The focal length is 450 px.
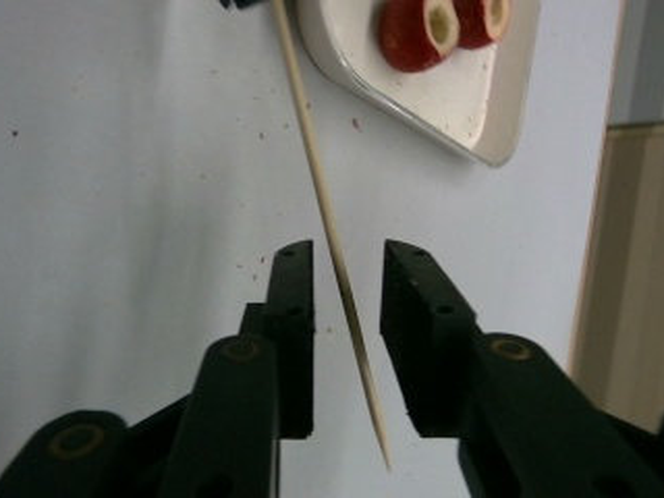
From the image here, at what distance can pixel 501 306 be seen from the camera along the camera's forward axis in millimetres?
294

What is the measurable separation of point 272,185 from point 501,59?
164 millimetres

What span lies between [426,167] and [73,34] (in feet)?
0.501

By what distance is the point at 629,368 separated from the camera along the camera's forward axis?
4.120 feet

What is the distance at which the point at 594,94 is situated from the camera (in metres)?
0.381

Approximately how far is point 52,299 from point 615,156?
1.496 metres

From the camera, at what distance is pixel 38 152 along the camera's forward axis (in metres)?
0.097

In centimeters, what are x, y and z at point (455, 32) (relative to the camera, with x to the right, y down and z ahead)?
(4.7, -8.3, 17.4)

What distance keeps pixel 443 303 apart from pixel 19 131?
9.5 centimetres

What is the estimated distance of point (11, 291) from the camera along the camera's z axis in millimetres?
96

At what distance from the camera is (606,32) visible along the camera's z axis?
1.268ft

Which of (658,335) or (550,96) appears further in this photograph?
(658,335)

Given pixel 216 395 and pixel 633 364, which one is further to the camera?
pixel 633 364

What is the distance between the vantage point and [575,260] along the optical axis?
40.2cm

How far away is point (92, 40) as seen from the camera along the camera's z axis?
4.03 inches

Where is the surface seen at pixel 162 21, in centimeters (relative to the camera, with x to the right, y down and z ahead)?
(-4.4, -5.9, 11.4)
